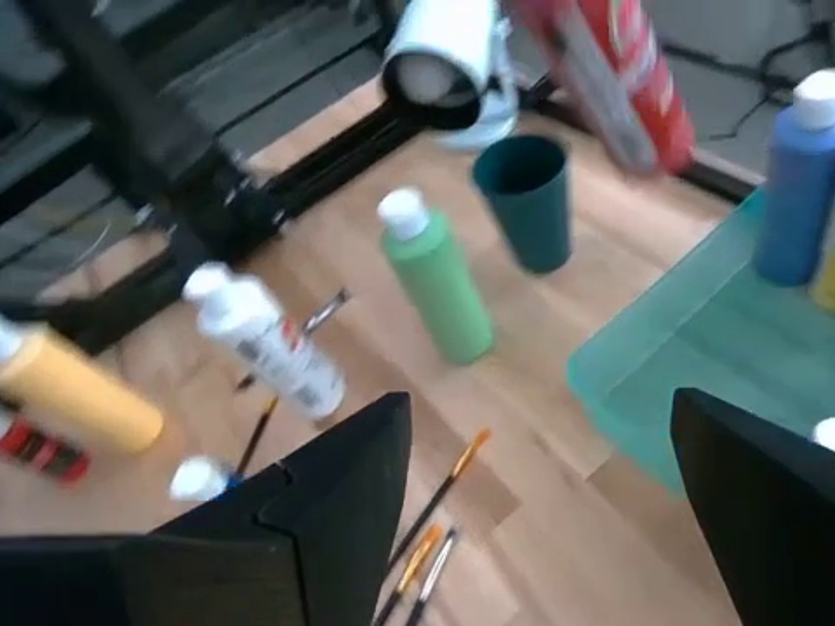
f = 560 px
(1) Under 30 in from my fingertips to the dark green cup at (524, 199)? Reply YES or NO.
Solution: YES
